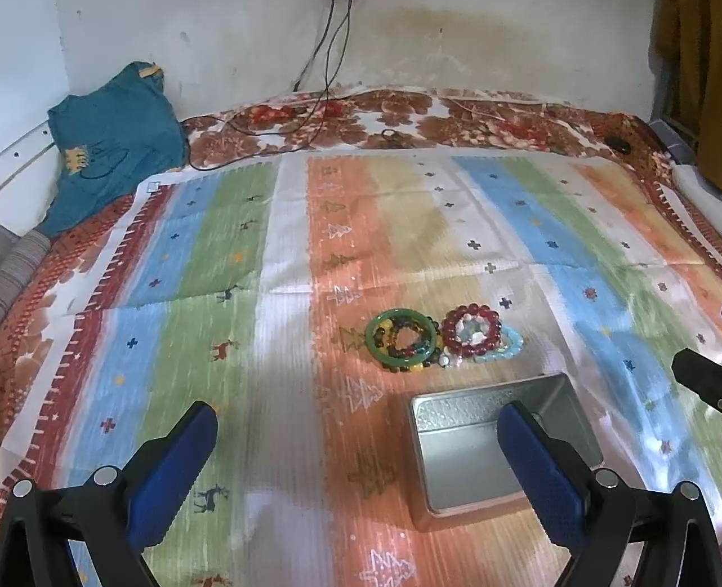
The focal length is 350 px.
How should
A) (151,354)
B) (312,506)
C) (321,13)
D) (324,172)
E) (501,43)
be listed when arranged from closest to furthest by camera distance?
(312,506), (151,354), (324,172), (321,13), (501,43)

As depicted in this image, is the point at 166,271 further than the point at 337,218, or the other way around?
the point at 337,218

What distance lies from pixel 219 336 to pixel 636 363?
0.508 m

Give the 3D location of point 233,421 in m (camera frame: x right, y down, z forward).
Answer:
(-0.119, 0.118, 0.291)

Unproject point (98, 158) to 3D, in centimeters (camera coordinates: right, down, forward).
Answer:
(-66.1, -35.3, 64.1)

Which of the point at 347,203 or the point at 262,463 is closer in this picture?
the point at 262,463

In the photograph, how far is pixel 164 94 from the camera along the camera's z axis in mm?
842

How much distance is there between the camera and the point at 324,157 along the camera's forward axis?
70.4 centimetres

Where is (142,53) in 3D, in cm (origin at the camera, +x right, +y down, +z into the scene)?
(-67.8, -76.4, 72.6)

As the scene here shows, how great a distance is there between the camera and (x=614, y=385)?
0.992 feet

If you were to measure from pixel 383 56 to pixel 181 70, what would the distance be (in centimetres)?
61.6

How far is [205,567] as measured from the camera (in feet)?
0.617

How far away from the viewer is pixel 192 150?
2.517ft

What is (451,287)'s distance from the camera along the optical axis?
1.378 feet

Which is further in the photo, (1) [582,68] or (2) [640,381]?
(1) [582,68]

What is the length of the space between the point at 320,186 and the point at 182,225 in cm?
25.8

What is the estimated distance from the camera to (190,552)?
196 mm

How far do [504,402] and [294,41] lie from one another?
102.5 cm

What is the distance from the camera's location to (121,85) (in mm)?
731

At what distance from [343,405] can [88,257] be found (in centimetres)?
56.2

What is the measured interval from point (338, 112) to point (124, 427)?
2.938 ft

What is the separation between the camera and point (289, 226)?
1.699ft

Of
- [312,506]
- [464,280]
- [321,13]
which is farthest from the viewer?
[321,13]
